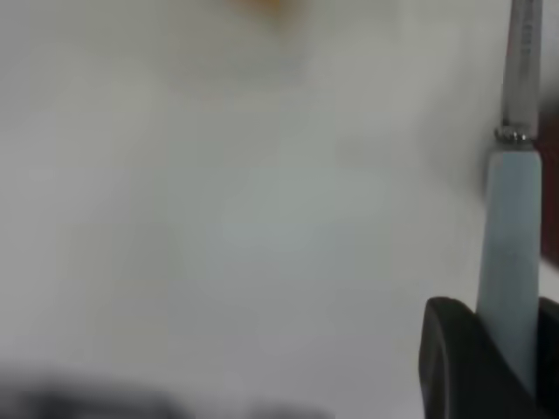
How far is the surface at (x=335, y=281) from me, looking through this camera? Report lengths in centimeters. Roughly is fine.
34
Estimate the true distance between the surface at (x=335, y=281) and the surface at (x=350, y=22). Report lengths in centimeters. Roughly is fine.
16
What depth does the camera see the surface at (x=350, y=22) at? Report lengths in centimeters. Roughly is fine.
25
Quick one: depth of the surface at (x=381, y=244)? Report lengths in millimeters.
334
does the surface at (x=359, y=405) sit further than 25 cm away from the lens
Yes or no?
yes
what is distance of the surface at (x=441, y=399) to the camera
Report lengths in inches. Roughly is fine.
5
